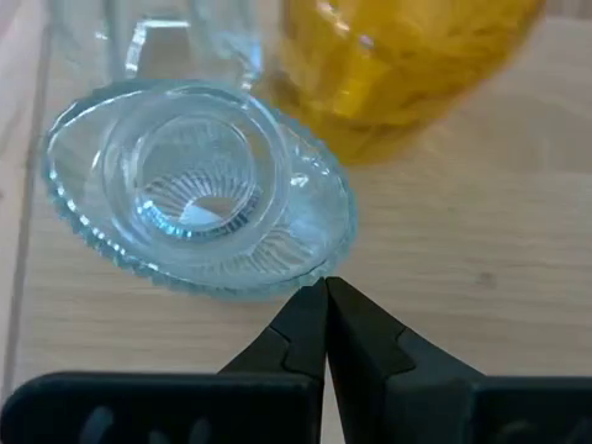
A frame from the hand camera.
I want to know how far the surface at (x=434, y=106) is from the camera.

About 108 millimeters

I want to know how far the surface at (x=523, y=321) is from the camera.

About 160 millimeters

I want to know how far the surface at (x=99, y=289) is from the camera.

About 141 millimeters

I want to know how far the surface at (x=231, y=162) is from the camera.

About 119 millimeters

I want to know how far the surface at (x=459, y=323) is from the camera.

About 156 millimeters

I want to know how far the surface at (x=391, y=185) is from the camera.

About 161 millimeters

